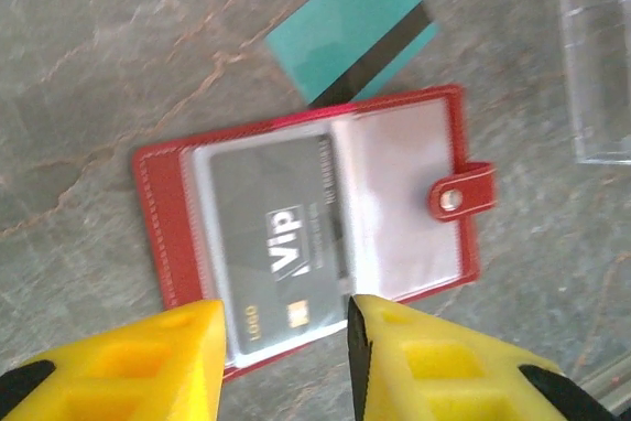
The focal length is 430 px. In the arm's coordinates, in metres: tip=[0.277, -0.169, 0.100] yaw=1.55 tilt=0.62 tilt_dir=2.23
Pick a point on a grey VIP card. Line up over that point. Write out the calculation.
Grey VIP card: pixel (275, 245)
Spot straight below the gripper: (184, 235)
Gap right in the image ≈ 0.036 m
Gap up in the image ≈ -0.008 m
Image right, in the arm's axes = (cos(yaw), sin(yaw)) = (cos(1.55), sin(1.55)) = (0.021, 1.000)
Image up, in the arm's axes = (-sin(yaw), cos(yaw)) = (-1.000, 0.021)
Move = gap right × image right + gap up × image up = 0.036 × (0.021, 1.000) + (-0.008) × (-1.000, 0.021) = (0.009, 0.036) m
Target = tip + move = (0.277, -0.169) + (0.009, 0.036) = (0.286, -0.133) m
Length of the move = √(0.009² + 0.036²) = 0.037 m
Lined up already (within 0.02 m)? 0.037 ≥ 0.02, so no
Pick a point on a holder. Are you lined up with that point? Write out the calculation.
Holder: pixel (595, 24)
Spot straight below the gripper: (184, 235)
Gap right in the image ≈ 0.280 m
Gap up in the image ≈ 0.104 m
Image right, in the arm's axes = (cos(yaw), sin(yaw)) = (cos(1.55), sin(1.55)) = (0.021, 1.000)
Image up, in the arm's axes = (-sin(yaw), cos(yaw)) = (-1.000, 0.021)
Move = gap right × image right + gap up × image up = 0.280 × (0.021, 1.000) + 0.104 × (-1.000, 0.021) = (-0.098, 0.282) m
Target = tip + move = (0.277, -0.169) + (-0.098, 0.282) = (0.179, 0.113) m
Length of the move = √((-0.098)² + 0.282²) = 0.299 m
Lined up (within 0.02 m)? 0.299 ≥ 0.02, so no
